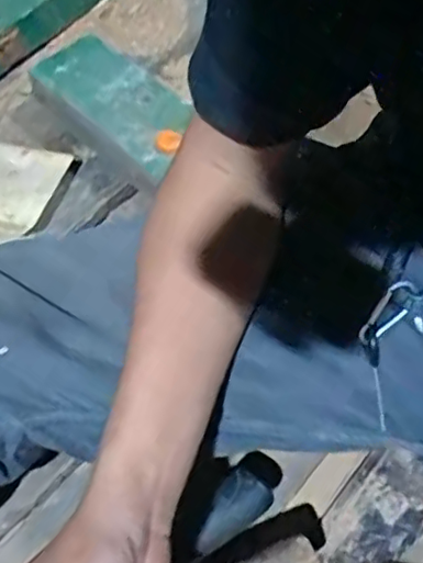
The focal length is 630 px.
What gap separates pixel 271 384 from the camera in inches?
16.51

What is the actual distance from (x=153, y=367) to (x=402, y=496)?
291 mm

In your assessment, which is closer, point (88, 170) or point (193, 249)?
point (193, 249)

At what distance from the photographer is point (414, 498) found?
524mm

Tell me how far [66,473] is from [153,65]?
542mm

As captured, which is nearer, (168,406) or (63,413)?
(168,406)

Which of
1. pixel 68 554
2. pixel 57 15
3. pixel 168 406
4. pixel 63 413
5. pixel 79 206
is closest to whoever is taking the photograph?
pixel 68 554

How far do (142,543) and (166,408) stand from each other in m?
0.07

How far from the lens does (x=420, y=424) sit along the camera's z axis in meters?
0.39

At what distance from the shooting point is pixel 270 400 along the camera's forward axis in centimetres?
42.0

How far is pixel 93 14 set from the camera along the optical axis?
914 millimetres

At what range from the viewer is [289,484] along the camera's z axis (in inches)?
21.46

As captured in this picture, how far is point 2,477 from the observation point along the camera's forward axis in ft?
1.67

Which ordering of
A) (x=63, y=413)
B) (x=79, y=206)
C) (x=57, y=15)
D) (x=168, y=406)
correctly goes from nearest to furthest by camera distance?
1. (x=168, y=406)
2. (x=63, y=413)
3. (x=79, y=206)
4. (x=57, y=15)

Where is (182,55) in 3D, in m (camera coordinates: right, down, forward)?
(-0.040, -0.316, 0.872)

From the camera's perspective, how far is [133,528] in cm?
31.8

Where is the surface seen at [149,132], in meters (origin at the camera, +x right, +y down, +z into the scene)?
(-0.067, -0.163, 0.687)

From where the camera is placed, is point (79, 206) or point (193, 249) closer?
point (193, 249)

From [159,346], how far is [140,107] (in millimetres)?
445

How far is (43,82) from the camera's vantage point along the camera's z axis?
74.5cm

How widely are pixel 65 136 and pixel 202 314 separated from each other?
0.48 m

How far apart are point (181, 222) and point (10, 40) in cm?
59.5

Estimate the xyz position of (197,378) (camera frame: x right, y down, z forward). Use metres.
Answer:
(-0.008, 0.055, 0.365)
